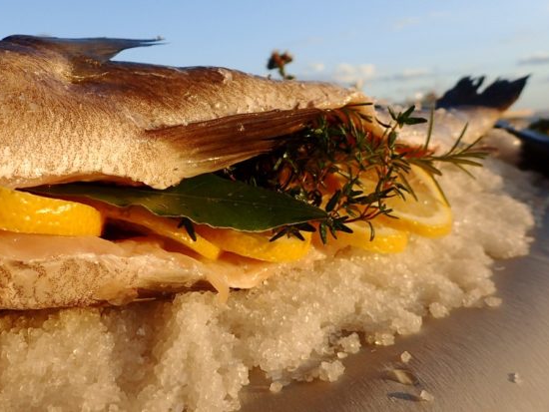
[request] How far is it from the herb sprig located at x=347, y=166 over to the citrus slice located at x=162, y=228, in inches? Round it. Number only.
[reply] 3
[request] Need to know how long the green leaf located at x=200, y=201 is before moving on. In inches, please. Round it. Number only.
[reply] 3
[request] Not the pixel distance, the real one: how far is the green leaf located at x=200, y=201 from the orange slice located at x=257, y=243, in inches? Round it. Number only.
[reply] 1
